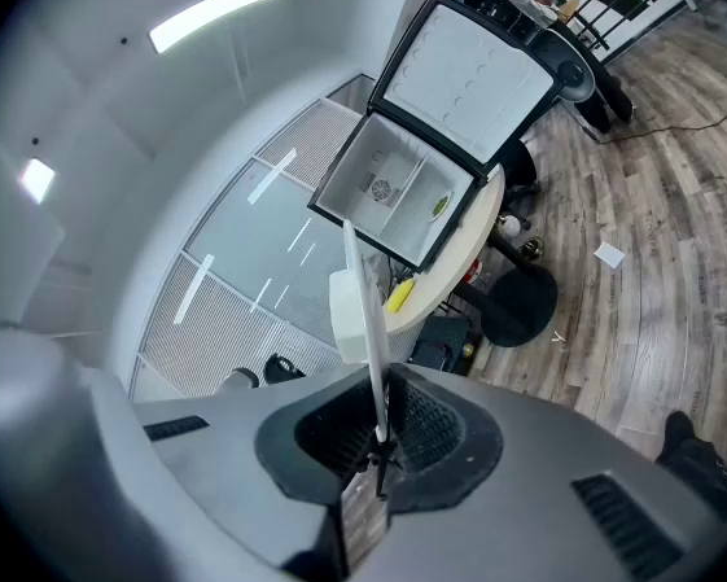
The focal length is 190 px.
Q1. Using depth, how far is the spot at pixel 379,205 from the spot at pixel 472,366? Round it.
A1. 114 centimeters.

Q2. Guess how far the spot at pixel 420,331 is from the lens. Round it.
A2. 157 centimeters.

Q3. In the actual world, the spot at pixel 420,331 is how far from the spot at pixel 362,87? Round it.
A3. 312 centimeters.

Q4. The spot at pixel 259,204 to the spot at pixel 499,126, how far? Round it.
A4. 184 centimeters.

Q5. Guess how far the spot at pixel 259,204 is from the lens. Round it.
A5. 159 centimeters.

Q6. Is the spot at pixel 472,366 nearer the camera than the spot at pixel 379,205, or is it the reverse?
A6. The spot at pixel 379,205.

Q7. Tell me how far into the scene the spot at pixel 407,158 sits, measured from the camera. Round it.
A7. 69 centimeters.

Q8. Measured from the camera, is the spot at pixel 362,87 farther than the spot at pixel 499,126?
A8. Yes.

